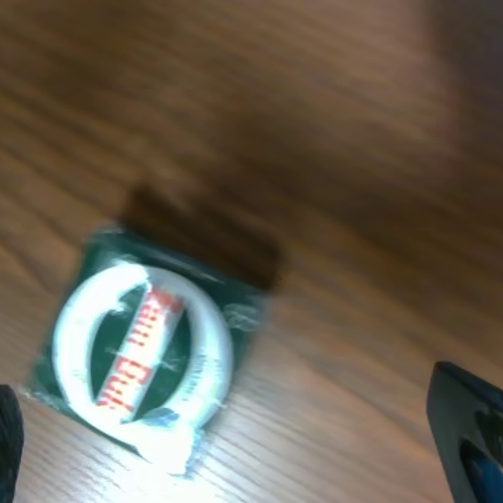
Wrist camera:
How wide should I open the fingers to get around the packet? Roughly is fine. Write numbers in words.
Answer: fifty-nine millimetres
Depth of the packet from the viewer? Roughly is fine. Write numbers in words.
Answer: one hundred forty-three millimetres
